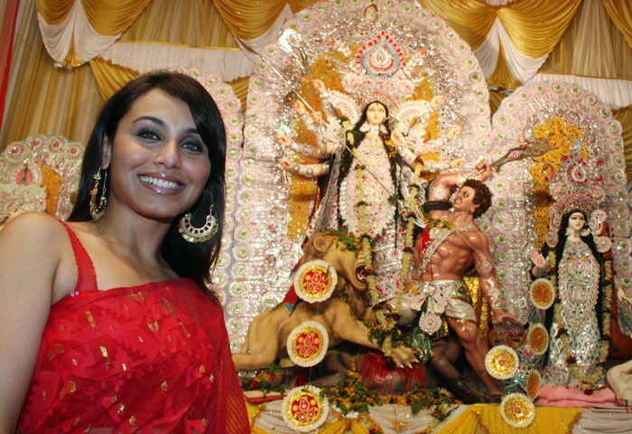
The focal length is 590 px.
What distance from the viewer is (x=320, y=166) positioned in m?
4.69

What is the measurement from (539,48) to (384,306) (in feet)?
9.98

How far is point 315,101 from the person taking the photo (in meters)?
4.91

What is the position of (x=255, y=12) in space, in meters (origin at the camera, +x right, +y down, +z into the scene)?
(-0.54, -1.82, 5.28)

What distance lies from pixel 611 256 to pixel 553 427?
170 cm

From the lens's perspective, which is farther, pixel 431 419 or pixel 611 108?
pixel 611 108

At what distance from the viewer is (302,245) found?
14.9ft

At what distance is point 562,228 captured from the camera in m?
4.91

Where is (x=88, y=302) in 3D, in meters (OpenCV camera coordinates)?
(-0.37, 0.14, 0.97)

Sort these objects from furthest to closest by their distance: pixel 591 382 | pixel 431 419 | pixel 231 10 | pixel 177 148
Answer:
pixel 231 10 > pixel 591 382 > pixel 431 419 > pixel 177 148

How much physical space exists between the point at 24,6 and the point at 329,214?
3166 millimetres

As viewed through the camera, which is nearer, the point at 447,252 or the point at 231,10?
the point at 447,252

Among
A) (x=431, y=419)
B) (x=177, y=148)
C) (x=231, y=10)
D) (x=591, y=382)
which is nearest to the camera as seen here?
(x=177, y=148)

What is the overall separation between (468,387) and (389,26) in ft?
9.91

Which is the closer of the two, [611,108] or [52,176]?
[52,176]

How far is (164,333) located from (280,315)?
3013mm

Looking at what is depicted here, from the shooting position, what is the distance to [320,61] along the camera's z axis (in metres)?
5.00

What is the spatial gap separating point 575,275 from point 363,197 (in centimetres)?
183

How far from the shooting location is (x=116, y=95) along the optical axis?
1179mm

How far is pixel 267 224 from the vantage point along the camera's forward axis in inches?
184

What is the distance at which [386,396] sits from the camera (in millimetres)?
3854

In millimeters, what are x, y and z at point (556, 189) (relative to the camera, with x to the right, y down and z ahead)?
(2024, -232, 5004)

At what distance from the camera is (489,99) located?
541cm
